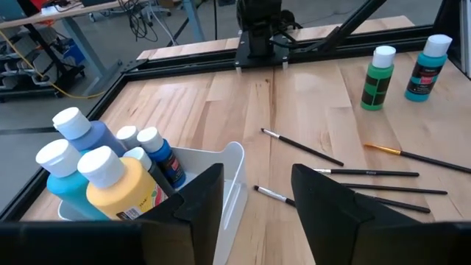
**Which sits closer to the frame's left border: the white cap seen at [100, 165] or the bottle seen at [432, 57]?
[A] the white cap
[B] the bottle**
A

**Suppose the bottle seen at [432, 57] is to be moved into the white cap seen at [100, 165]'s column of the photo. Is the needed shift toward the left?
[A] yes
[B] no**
A

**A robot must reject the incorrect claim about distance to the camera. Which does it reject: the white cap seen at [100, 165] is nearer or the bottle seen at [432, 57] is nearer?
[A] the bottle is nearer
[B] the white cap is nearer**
A

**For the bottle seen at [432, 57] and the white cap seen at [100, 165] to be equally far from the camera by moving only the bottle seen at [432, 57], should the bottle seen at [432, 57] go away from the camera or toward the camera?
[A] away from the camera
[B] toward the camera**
B

